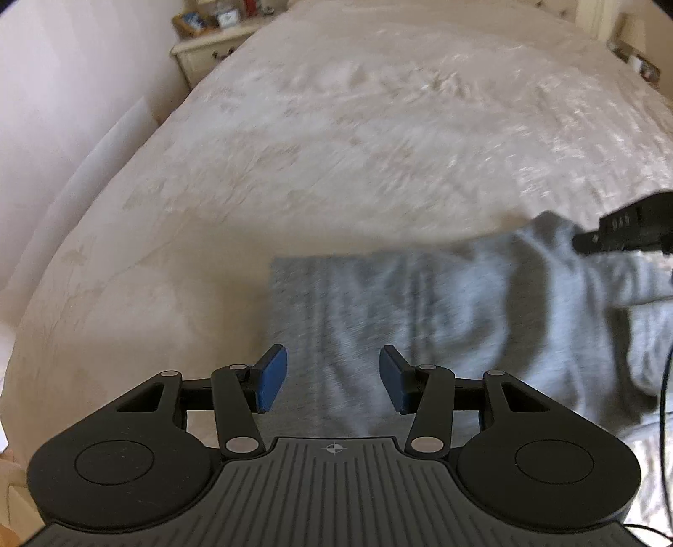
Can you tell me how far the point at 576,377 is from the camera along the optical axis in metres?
0.19

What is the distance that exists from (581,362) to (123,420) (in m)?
0.30

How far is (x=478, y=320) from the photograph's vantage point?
0.722 ft

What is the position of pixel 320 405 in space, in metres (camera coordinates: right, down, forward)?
(-0.006, 0.080, 0.191)

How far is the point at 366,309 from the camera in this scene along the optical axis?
0.23 meters

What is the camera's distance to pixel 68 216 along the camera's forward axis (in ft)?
2.40

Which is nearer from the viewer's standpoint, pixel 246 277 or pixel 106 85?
pixel 246 277

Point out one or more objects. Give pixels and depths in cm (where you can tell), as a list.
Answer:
- nightstand (206, 53): 105.0 cm
- wall (63, 84)
- grey pants (441, 320): 21.9 cm

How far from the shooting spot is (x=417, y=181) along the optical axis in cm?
30.9

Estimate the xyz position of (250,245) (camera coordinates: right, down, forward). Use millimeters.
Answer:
(-73, -34, 278)

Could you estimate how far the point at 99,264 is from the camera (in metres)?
0.28

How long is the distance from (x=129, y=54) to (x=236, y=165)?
45.56 inches

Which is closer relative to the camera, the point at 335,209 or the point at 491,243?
the point at 491,243

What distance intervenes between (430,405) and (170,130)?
1.616ft

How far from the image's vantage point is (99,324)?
0.801 ft

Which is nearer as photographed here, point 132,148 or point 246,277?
point 246,277

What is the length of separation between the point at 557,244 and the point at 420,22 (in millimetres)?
841

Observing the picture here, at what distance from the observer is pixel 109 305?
0.833 feet
